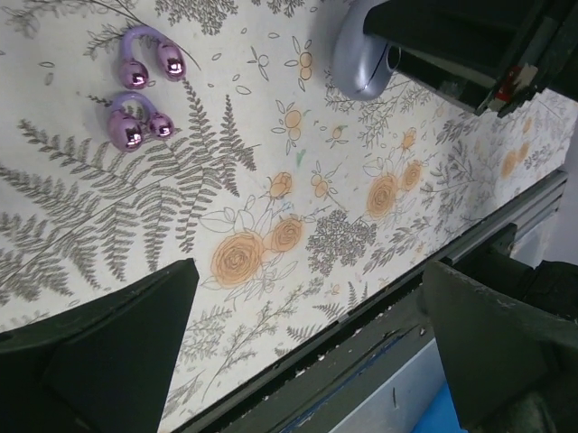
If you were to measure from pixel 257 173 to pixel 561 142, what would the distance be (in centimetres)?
58.3

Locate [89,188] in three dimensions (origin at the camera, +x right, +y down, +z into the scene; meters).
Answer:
(-0.095, -0.013, 0.191)

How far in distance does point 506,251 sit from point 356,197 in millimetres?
378

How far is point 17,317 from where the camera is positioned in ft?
0.625

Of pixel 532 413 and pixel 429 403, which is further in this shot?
pixel 429 403

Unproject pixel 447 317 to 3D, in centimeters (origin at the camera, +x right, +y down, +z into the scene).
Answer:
(5.2, 3.3, 12.3)

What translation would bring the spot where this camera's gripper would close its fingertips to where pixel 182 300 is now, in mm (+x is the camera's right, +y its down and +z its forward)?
(-45, 10, -8)

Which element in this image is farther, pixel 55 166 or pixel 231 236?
pixel 231 236

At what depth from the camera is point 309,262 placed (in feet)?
1.015

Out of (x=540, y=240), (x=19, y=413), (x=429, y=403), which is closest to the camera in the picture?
(x=19, y=413)

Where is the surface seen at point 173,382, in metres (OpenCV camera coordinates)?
(-0.077, 0.112, 0.264)

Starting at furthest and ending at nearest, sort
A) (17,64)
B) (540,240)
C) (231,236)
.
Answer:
(540,240) > (231,236) > (17,64)

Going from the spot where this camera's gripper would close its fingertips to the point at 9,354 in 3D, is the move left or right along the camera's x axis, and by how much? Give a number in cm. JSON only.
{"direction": "left", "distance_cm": 5.1}

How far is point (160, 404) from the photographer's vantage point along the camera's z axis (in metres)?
0.121

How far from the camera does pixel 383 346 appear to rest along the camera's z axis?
440 millimetres

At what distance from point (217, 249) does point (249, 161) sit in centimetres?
5.9

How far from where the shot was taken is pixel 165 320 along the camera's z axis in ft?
0.410

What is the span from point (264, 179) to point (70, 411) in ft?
0.617

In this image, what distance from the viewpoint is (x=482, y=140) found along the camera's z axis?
16.65 inches

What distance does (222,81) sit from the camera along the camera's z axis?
8.38 inches

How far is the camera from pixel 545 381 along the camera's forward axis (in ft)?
0.231

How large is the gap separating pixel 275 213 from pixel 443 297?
15.8 centimetres

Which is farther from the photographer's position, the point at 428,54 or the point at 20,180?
the point at 428,54

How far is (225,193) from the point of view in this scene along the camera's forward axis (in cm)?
23.8

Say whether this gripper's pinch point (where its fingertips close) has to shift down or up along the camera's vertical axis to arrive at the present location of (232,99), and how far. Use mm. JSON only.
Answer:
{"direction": "up", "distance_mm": 86}

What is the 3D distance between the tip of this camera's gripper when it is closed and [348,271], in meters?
0.205

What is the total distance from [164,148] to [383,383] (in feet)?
1.324
